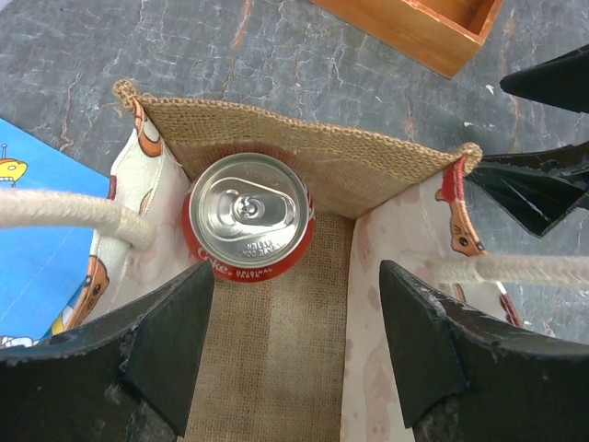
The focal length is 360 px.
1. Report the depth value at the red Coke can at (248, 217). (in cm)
16.2 centimeters
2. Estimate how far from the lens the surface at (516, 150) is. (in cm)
32.5 centimeters
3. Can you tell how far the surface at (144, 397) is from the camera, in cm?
8.4 centimeters
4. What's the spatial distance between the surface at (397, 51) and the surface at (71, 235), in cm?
31.2 centimeters
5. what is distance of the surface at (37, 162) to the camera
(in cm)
25.9 centimeters
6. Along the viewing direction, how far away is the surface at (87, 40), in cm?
29.0 centimeters
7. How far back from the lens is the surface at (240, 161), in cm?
16.3 centimeters
